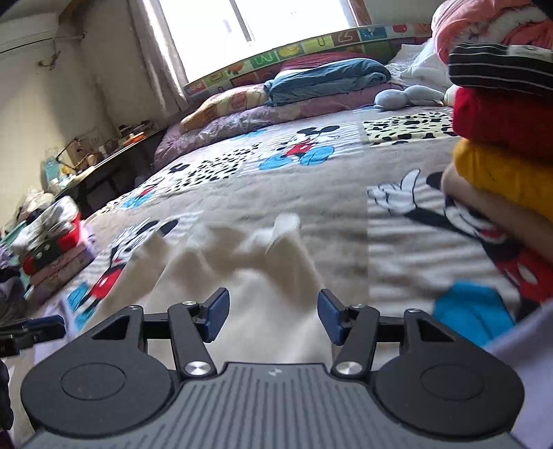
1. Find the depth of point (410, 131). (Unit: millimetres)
It's about 492 millimetres away.
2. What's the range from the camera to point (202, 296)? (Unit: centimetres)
The camera is 25.8 centimetres from point (202, 296).
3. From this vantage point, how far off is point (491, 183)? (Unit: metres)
Roughly 0.185 metres from the viewpoint.
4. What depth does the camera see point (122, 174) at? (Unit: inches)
It's 77.6 inches away.
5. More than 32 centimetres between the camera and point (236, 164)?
Yep.
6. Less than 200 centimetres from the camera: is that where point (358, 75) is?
Yep.
